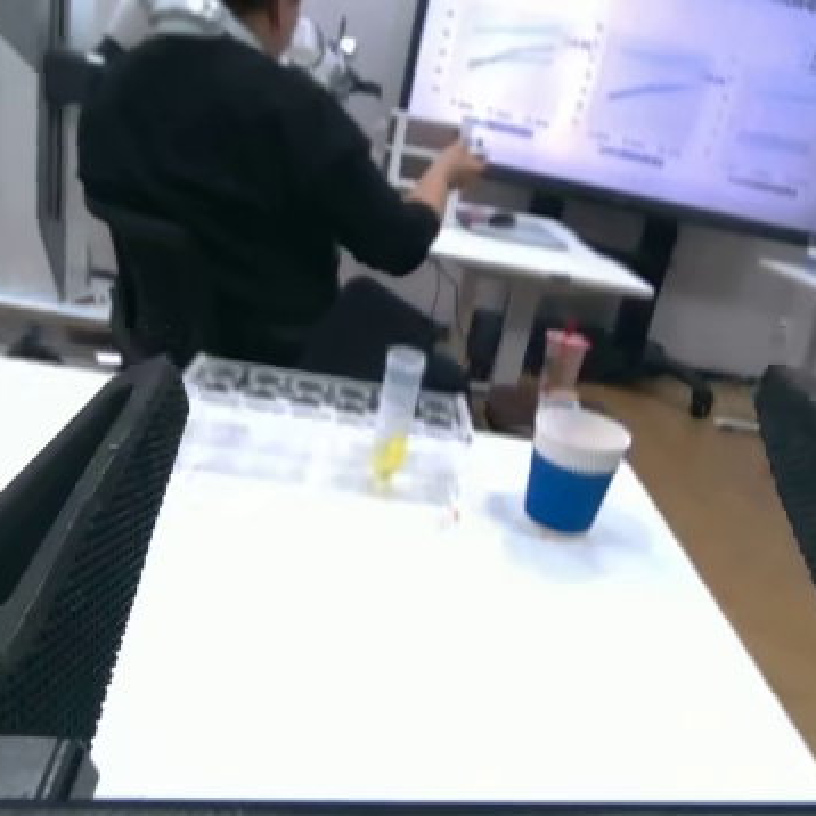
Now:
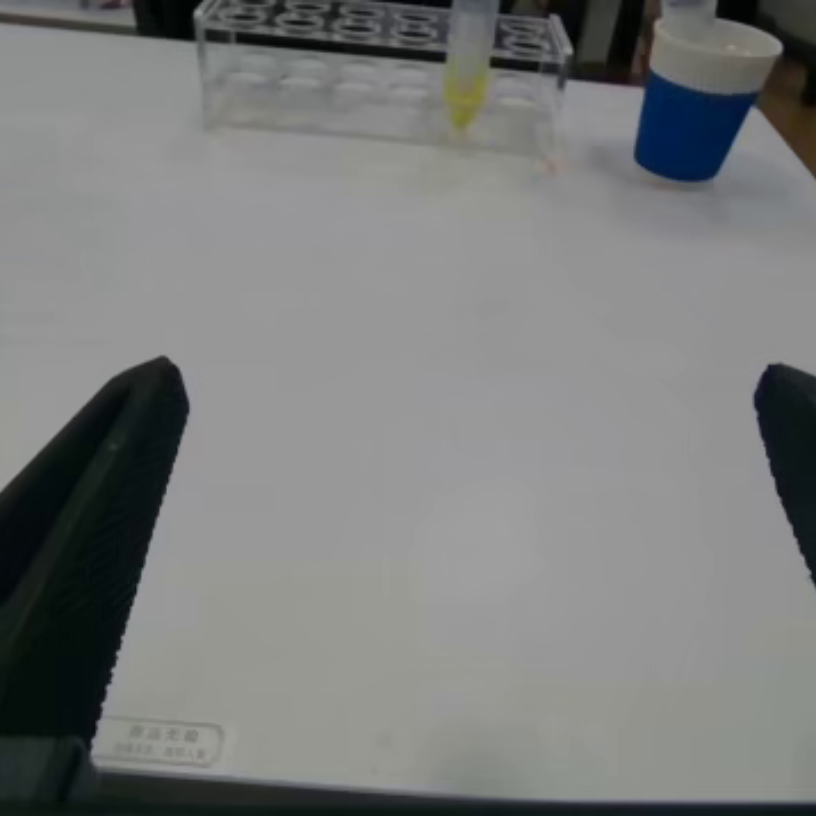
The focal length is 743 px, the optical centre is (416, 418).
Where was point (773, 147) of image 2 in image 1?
[638, 501]
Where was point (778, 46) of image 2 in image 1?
[627, 440]
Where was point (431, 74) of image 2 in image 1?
[363, 435]
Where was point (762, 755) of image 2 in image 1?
out of view
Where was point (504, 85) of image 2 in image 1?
[421, 445]
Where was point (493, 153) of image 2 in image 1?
[410, 500]
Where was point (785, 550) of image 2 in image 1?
out of view
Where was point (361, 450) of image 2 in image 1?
[280, 787]
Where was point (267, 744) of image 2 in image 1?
out of view
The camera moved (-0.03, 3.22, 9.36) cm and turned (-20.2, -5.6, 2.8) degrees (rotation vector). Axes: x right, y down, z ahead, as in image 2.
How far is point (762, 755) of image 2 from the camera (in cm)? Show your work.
In image 1: out of view, so can't triangulate
Depth by eye ≈ 22.2 cm
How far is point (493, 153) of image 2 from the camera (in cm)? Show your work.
In image 1: (410, 500)
Lens distortion: small
With the camera's turn undone = (410, 500) rotated by (20.2, 5.6, -2.8) degrees = (482, 232)
Shift in y = 232 - 153 = 79 px
Pixels from centre = 232 - 418 = -186 px
Depth = (focal length * move down - pixels from centre * move ahead) / shift = (743 * 3.22 - (-186) * 9.36) / 79 = (2392.46 - (-1740.96)) / 79 = 4133.42 / 79 = 52.3 cm
